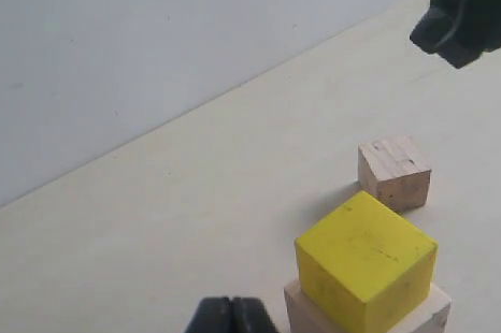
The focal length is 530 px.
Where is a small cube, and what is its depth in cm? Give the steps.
Pixel: (394, 167)
Edges: (359, 182), (430, 169)
Span in pixels = √((430 − 359)² + (182 − 169)²) = 72 px
Physical span ≈ 6.9 cm
Distance = focal length × physical span ÷ span in pixels = 530 × 6.9 ÷ 72 = 50.8 cm
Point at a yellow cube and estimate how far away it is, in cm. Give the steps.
Pixel: (364, 260)
Edges: (320, 220), (413, 308)
Span in pixels = √((413 − 320)² + (308 − 220)²) = 128 px
Physical span ≈ 8.2 cm
Distance = focal length × physical span ÷ span in pixels = 530 × 8.2 ÷ 128 = 34.0 cm
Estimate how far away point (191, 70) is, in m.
0.614
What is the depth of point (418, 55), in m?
0.649
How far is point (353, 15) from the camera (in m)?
0.700
